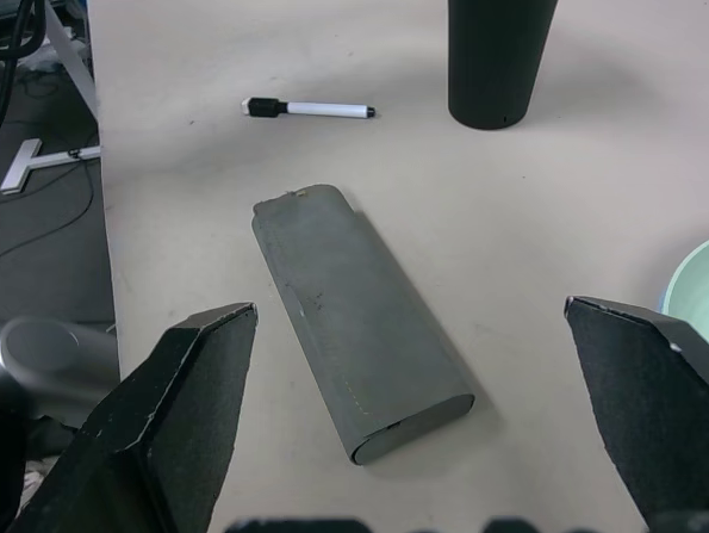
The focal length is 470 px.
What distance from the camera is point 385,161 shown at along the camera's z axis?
1.079 feet

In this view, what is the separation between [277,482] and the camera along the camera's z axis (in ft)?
0.680

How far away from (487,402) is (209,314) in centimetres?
16.2

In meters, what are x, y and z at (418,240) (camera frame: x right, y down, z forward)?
(0.039, -0.016, 0.281)

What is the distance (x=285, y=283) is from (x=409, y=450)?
9.9cm

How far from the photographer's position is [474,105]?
12.80 inches

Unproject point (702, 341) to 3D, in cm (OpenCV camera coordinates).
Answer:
(5.4, 1.2, 7.2)

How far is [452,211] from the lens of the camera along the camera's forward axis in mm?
290

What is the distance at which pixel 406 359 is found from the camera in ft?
0.664

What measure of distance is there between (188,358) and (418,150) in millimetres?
287

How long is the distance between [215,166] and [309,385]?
0.193 meters

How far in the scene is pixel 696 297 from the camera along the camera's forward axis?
218mm

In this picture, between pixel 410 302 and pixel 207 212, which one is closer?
pixel 410 302

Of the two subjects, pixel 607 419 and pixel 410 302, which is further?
pixel 410 302

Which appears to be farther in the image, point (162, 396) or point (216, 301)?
point (216, 301)

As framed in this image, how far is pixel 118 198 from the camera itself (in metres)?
0.342

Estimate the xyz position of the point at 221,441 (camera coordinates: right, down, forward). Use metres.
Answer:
(-0.023, 0.031, 0.083)

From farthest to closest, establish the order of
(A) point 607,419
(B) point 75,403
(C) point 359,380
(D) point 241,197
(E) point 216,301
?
(B) point 75,403 > (D) point 241,197 > (E) point 216,301 > (C) point 359,380 > (A) point 607,419

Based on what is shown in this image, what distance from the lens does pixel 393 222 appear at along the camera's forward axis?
0.292 m

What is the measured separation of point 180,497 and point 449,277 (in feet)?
0.696

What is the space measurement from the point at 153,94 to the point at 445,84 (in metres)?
0.258

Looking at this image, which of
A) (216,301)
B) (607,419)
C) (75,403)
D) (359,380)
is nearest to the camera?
(607,419)

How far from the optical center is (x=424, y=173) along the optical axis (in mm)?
316
